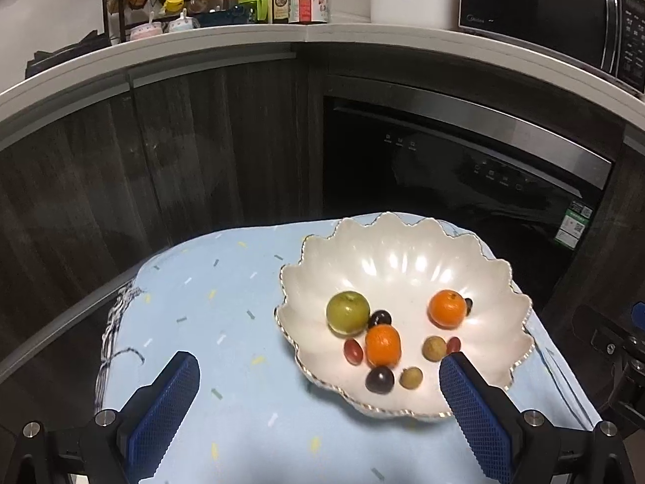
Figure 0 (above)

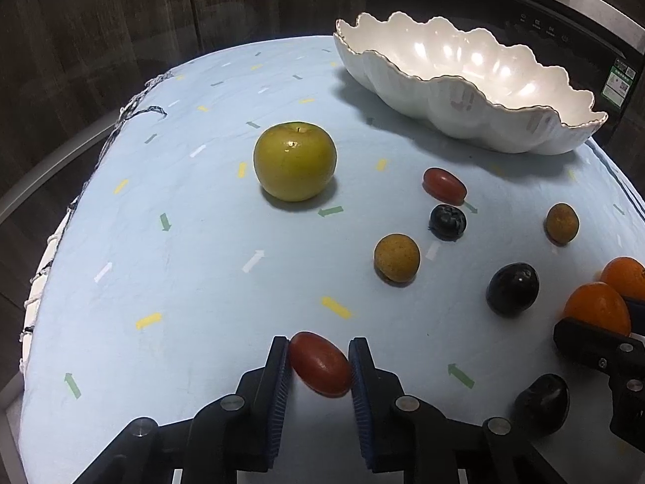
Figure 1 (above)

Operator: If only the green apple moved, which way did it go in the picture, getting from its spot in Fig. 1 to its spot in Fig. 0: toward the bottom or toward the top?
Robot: toward the bottom
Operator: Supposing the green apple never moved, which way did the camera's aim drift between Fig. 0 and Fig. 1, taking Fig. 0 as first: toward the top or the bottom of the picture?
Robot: the bottom
